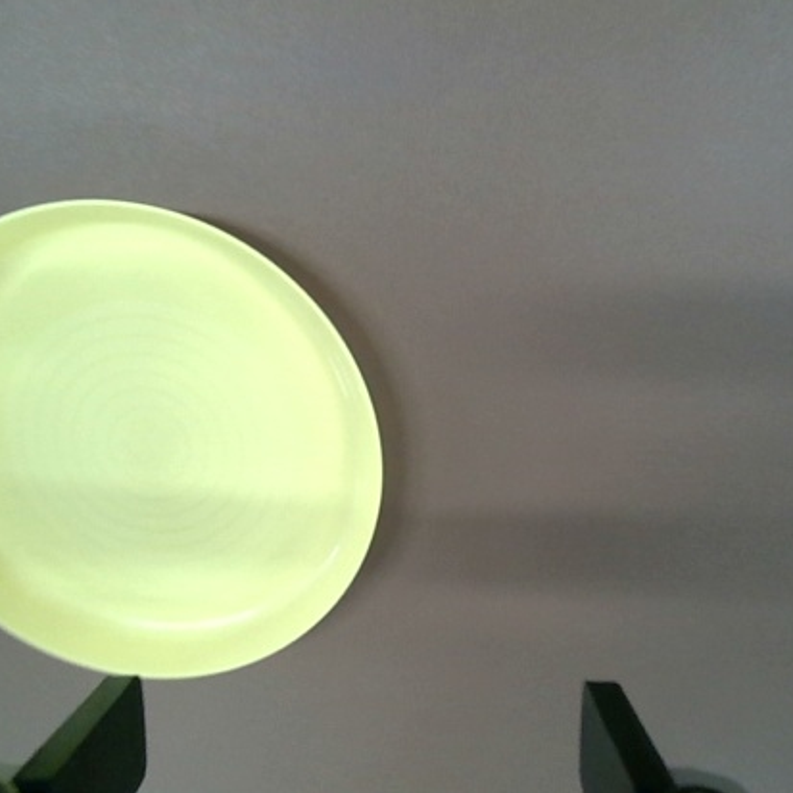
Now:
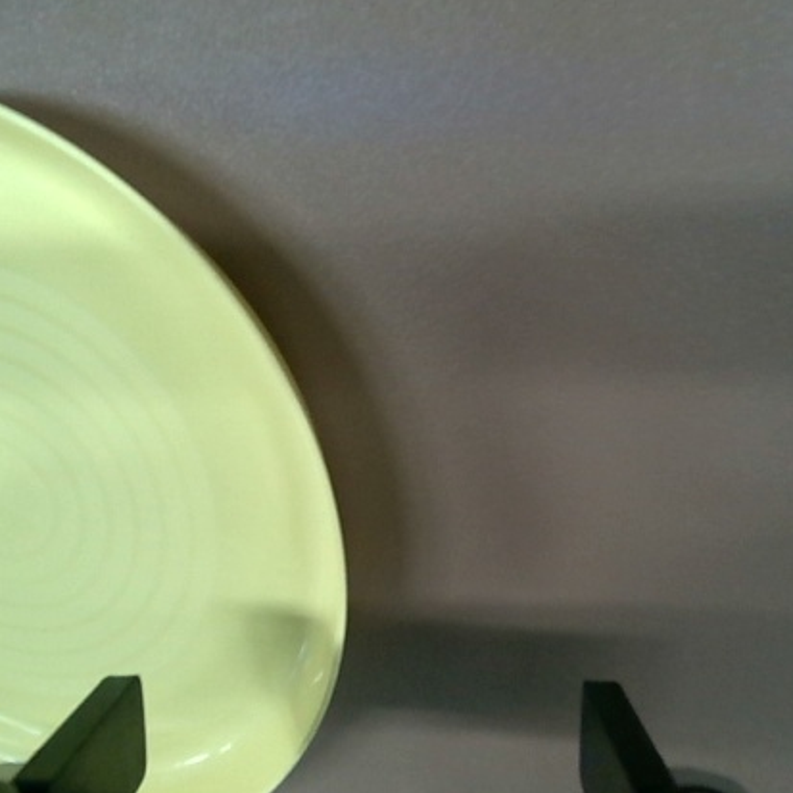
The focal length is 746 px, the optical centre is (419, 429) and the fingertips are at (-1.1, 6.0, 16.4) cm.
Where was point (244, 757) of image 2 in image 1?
[298, 604]
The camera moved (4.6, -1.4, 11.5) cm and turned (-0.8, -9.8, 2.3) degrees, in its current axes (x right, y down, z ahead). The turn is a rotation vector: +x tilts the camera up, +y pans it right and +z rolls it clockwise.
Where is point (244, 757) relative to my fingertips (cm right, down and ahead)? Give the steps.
Match in image 1: (298, 604)
Lens distortion: small
With the camera's turn undone = (298, 604) rotated by (0.8, 9.8, -2.3) degrees = (434, 593)
Parallax in x = 434 - 244 = 190 px
Pixels from centre = 434 - 419 = 15 px
Depth = (focal length * move right - pixels from centre * move ahead) / parallax = (746 * 4.6 - 15 * 11.5) / 190 = (3431.6 - 172.5) / 190 = 3259.1 / 190 = 17.2 cm
Right of the camera = (x - centre x) * depth / focal length = (244 - 419) * 17.2 / 746 = -4.0 cm
Down from the camera = (y - centre y) * depth / focal length = (757 - 429) * 17.2 / 746 = 7.6 cm
Offset = (right, down, depth) - fingertips = (-4.0, 7.6, 17.2) - (-1.1, 6.0, 16.4) = (-2.9, 1.6, 0.8) cm
Would closing now pinch that exact spot? maybe
